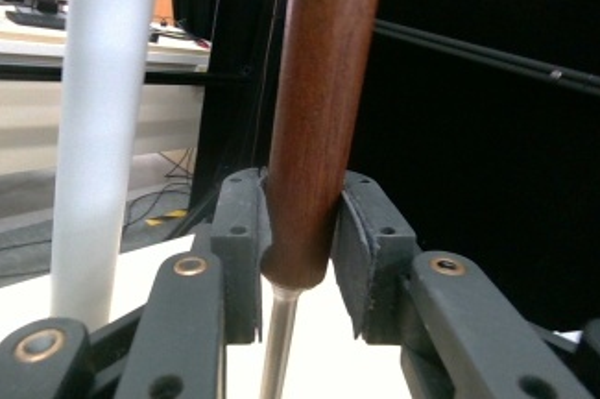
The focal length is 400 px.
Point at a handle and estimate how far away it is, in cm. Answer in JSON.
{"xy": [320, 122], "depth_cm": 8.6}
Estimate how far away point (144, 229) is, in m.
1.734
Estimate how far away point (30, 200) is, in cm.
165.9
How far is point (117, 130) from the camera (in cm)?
10.3
